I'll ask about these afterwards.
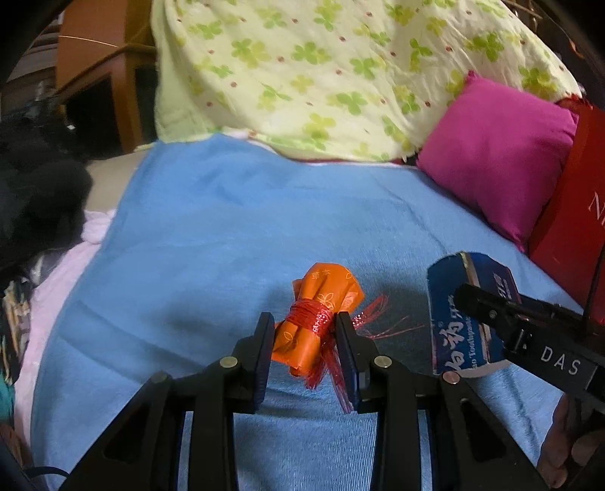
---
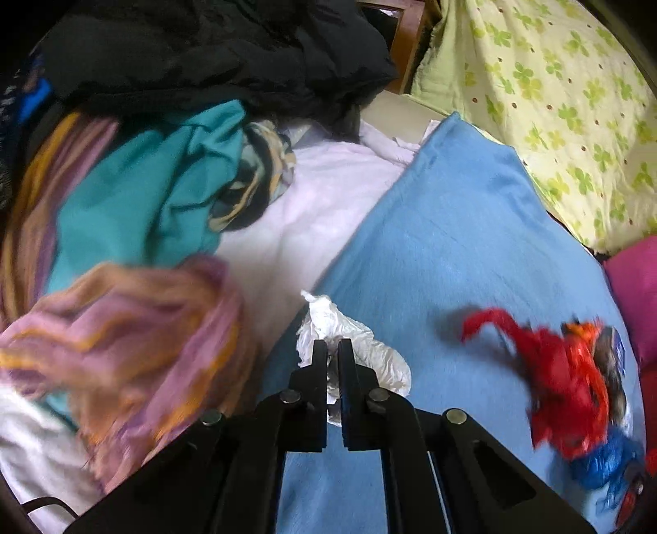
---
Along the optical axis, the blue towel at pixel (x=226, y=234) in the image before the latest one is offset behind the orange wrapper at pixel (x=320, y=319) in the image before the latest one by 18.0 cm.
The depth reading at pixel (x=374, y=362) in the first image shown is 7.7 cm.
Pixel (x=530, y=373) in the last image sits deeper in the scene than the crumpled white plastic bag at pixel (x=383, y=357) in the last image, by 4.5 cm.
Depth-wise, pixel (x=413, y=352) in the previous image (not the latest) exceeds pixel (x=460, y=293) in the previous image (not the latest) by 4.9 cm.
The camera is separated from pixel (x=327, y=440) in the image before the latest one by 12.6 cm.
